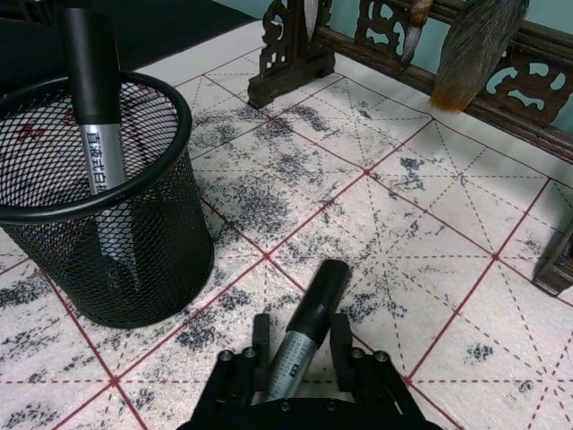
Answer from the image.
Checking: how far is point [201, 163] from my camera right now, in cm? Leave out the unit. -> 26.3
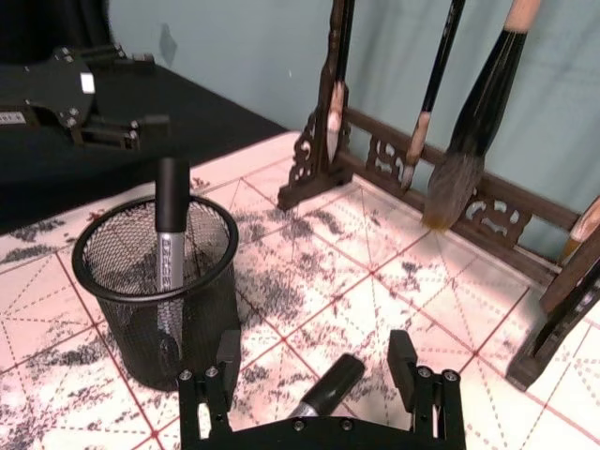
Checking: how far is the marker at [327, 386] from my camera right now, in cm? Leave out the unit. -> 22.8
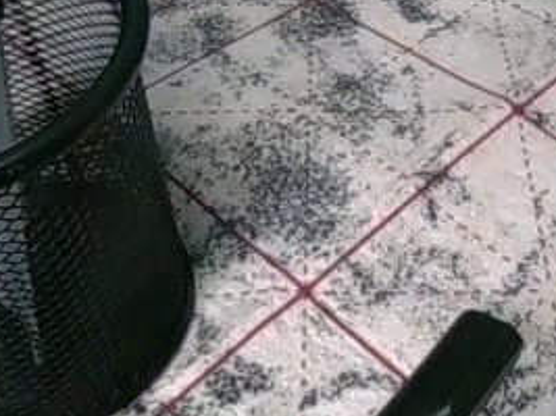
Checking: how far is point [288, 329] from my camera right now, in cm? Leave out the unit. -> 22.7
